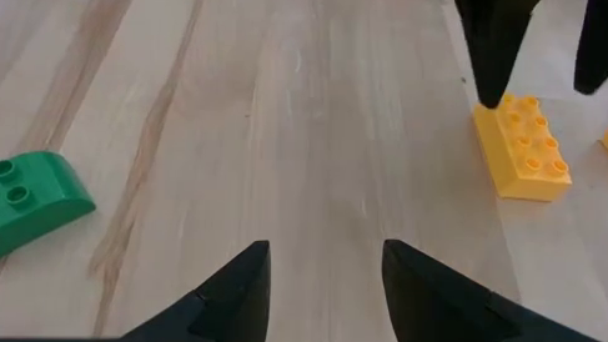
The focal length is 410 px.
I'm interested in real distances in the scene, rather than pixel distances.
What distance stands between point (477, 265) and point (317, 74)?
0.14m

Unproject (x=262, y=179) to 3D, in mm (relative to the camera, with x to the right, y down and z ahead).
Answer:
(-20, 4, 198)

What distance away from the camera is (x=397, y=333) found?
0.309 ft

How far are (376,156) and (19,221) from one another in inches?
6.51

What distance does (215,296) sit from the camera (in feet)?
0.23

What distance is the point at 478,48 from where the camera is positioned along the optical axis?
18.9 centimetres

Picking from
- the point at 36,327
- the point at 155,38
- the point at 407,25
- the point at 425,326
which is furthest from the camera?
the point at 407,25

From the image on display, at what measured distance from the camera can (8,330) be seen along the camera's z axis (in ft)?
0.46

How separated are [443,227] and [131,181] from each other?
150mm

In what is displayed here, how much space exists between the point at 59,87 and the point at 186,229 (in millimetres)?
110

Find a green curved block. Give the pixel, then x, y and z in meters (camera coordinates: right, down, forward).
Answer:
(16, 201), at (-0.109, 0.011, 0.147)

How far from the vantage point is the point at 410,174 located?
21.5cm

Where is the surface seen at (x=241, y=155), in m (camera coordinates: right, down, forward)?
(-0.032, -0.008, 0.204)

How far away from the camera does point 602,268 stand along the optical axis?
0.20m

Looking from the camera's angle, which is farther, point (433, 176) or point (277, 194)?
point (433, 176)

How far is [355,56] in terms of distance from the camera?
266 millimetres

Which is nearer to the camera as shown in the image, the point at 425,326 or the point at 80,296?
the point at 425,326

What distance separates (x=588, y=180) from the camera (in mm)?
235
